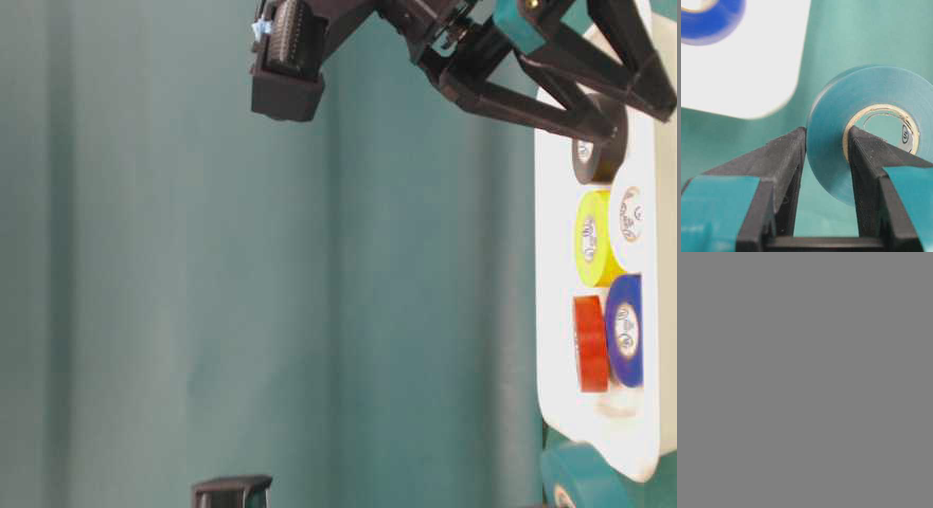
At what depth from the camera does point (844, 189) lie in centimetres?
14.9

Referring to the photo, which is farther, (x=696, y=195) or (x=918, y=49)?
(x=918, y=49)

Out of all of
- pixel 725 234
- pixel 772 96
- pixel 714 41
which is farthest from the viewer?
pixel 714 41

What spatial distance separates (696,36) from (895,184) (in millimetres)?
199

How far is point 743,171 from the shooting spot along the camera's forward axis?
0.318 ft

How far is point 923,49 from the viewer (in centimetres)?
26.8

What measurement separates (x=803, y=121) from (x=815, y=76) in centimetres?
3.7

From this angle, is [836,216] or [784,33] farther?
[836,216]

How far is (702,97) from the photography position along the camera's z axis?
0.828ft

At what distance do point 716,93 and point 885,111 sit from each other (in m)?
0.15

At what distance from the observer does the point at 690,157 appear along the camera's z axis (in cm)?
25.0

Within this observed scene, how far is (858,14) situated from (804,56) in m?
0.06

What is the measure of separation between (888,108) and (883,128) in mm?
124

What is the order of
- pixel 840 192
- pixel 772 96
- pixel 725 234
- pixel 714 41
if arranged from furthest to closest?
1. pixel 714 41
2. pixel 772 96
3. pixel 840 192
4. pixel 725 234

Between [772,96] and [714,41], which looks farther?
[714,41]

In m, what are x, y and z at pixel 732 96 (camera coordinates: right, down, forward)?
(-0.056, -0.022, 0.254)

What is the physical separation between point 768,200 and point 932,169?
42 mm

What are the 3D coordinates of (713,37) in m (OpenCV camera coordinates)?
(-0.067, -0.063, 0.241)

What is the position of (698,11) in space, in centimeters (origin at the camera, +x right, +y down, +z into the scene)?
(-7.7, -8.0, 23.6)

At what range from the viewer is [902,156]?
102 mm

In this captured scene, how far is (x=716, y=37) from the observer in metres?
0.24

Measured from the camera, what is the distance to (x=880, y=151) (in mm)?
105

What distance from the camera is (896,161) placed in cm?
9.7
